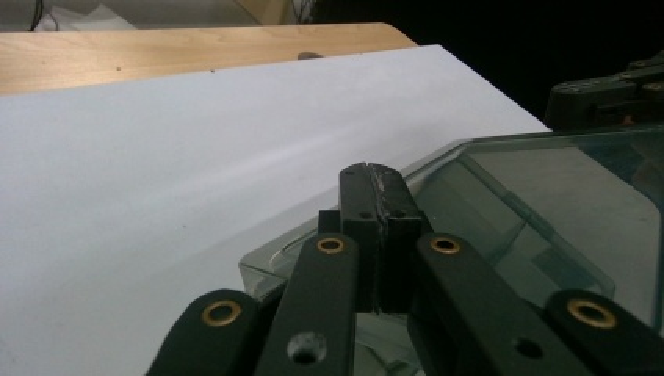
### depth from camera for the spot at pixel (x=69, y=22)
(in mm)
Roughly 1279 mm from the viewpoint.

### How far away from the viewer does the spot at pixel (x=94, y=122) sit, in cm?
Looks like 20.8 cm.

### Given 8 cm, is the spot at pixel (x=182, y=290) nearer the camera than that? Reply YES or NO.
NO

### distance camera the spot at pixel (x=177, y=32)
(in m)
Estimated at 0.342 m.

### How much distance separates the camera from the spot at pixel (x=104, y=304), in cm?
I'd say 14.7 cm.

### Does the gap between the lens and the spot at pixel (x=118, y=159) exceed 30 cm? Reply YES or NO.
NO

